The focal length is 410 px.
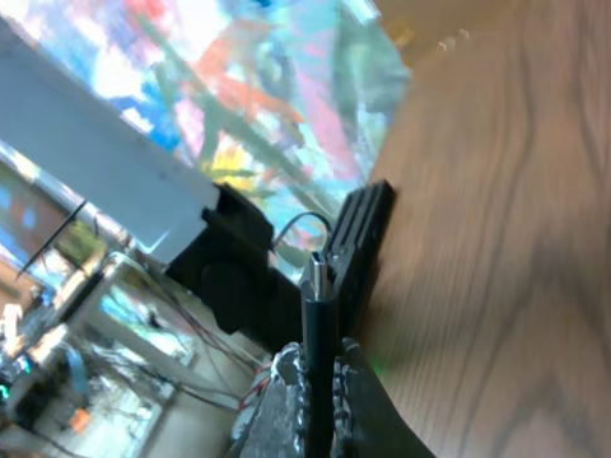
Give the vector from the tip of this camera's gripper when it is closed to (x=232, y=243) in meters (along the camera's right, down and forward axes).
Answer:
(-0.054, -0.024, 0.210)

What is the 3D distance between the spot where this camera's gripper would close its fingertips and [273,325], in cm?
24.3

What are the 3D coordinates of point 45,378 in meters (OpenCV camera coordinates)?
(-0.764, 0.439, 1.210)

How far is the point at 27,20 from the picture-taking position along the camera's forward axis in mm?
1064

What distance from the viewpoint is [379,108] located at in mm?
857

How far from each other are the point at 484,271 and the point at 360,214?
0.17 metres

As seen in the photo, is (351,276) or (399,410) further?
(351,276)

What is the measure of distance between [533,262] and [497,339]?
0.06 metres

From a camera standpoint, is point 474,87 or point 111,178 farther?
point 474,87

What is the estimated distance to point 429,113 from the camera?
565 millimetres

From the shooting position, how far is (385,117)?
2.849ft

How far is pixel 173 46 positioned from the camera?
36.96 inches

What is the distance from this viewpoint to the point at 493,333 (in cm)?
27.8

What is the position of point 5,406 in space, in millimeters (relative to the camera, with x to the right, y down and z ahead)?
(-819, 485, 1127)

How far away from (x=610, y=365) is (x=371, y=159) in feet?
2.59

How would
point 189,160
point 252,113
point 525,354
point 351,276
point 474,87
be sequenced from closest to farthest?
point 525,354, point 351,276, point 474,87, point 252,113, point 189,160

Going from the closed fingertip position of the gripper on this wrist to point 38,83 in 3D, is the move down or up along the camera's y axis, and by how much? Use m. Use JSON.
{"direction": "up", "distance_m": 0.120}

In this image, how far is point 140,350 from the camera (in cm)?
130.5

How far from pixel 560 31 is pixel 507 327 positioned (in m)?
0.38

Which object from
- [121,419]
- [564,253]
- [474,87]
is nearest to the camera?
[564,253]

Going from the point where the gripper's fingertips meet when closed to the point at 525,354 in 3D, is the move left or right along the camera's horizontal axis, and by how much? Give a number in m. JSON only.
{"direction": "right", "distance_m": 0.135}

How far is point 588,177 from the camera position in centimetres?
30.5

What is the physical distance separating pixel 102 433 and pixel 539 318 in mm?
2869

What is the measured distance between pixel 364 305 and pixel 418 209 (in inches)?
4.75

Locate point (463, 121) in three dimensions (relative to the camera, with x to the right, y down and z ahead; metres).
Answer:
(0.188, -0.128, 0.486)

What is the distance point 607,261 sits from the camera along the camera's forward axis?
0.25 metres

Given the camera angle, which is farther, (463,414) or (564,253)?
(564,253)
